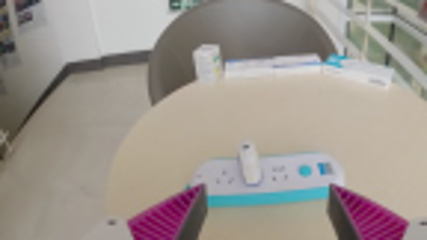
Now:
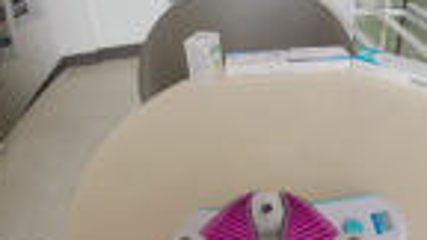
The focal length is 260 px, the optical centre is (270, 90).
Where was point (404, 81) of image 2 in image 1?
[364, 80]
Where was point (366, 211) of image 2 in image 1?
[314, 161]
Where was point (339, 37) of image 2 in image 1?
[324, 46]
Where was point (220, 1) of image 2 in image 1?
[219, 14]
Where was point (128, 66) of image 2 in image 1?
[132, 72]
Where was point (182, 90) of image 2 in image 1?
[189, 91]
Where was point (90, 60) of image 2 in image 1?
[94, 67]
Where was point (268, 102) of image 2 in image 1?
[256, 97]
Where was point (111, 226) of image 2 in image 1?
[144, 180]
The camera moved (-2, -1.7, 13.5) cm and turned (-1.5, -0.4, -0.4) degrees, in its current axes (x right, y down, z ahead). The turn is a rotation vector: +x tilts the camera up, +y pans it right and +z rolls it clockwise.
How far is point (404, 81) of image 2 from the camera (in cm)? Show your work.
Same point in image 1: (364, 80)
Lens distortion: too large to triangulate
Depth by eye ≈ 40.4 cm
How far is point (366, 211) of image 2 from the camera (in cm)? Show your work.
Same point in image 1: (314, 161)
Lens distortion: too large to triangulate
Depth by eye ≈ 18.8 cm
